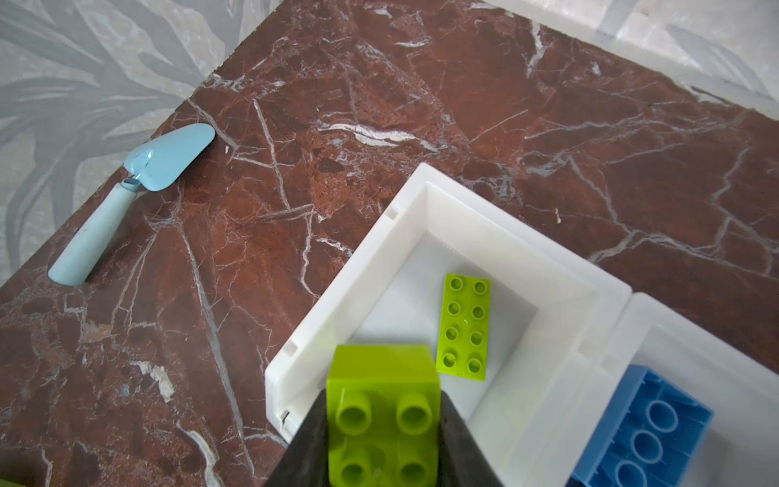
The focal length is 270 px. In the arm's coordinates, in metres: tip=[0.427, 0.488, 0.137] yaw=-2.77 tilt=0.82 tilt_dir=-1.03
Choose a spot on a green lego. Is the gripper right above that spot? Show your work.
Green lego: pixel (381, 370)
Going straight down, the gripper lands at: (376, 402)
Offset right in the picture: about 0.004 m
Offset up in the picture: about 0.010 m
Picture right, in the arm's axes = (cos(yaw), sin(yaw)) = (cos(-2.77), sin(-2.77)) = (-0.932, -0.363)
Picture up, in the arm's axes = (-sin(yaw), cos(yaw)) = (0.363, -0.932)
Move = offset right * picture right + offset up * picture up = 0.004 * (-0.932, -0.363) + 0.010 * (0.363, -0.932) = (0.000, -0.011) m
Target = tip + move = (0.427, 0.488) + (0.000, -0.011) = (0.427, 0.477) m
Length of the move = sqrt(0.000^2 + (-0.011)^2) = 0.011 m
Lined up (within 0.02 m)? 0.011 < 0.02, so yes
